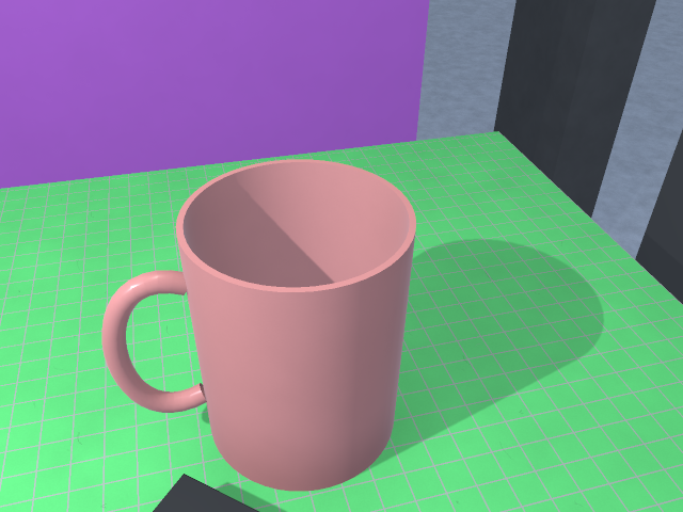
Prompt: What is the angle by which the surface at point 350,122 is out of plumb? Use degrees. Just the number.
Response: 0

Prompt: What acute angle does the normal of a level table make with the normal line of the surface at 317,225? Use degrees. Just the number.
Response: 90

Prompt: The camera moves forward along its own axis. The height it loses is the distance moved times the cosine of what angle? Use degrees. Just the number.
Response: 53

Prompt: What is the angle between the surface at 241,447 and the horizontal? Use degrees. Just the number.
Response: 89

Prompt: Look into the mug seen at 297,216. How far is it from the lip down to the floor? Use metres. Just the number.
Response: 0.12

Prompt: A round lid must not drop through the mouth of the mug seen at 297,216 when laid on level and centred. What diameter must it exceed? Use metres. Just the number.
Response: 0.09

